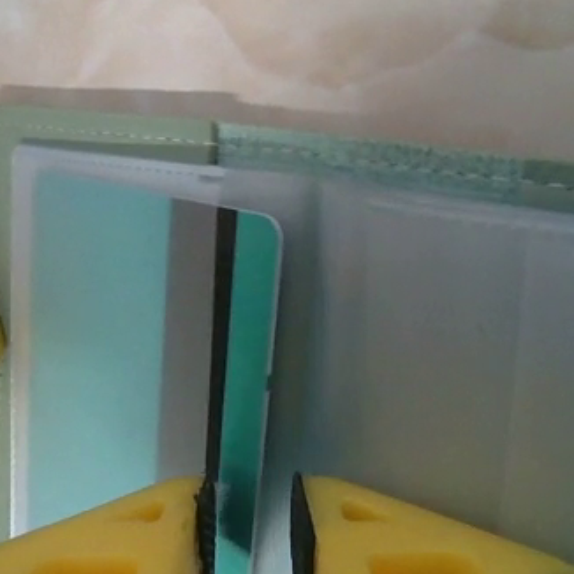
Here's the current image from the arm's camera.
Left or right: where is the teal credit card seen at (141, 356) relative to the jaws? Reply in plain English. The teal credit card seen at (141, 356) is positioned to the gripper's left.
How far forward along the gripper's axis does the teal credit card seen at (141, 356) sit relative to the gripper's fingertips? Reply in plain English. The remaining forward travel before the fingers are even with the teal credit card seen at (141, 356) is 0.028 m.
